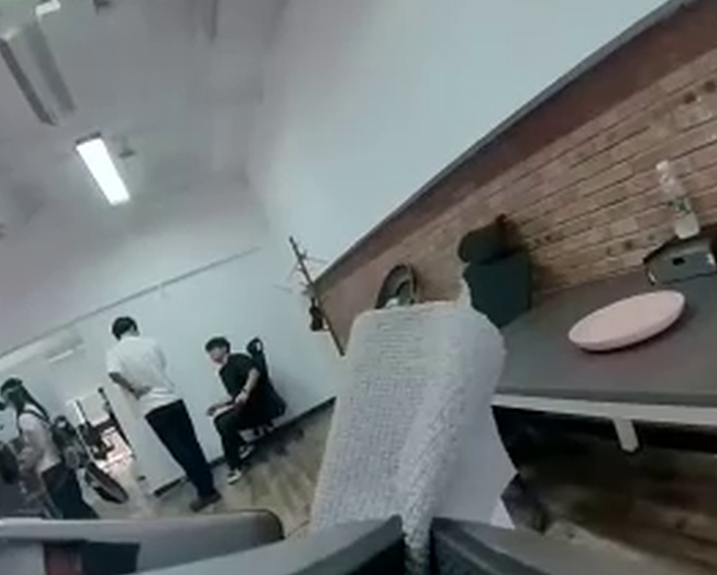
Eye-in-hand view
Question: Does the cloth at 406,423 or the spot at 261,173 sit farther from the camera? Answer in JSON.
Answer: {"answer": "spot at 261,173"}

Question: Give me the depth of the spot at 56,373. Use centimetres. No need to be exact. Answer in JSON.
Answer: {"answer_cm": 410}

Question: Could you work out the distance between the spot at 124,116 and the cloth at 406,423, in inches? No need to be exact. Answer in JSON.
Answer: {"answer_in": 155}

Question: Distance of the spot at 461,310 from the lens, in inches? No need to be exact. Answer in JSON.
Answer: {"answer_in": 5}

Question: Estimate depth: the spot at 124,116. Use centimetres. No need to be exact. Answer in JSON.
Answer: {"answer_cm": 319}

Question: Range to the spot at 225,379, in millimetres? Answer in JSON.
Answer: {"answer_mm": 4193}

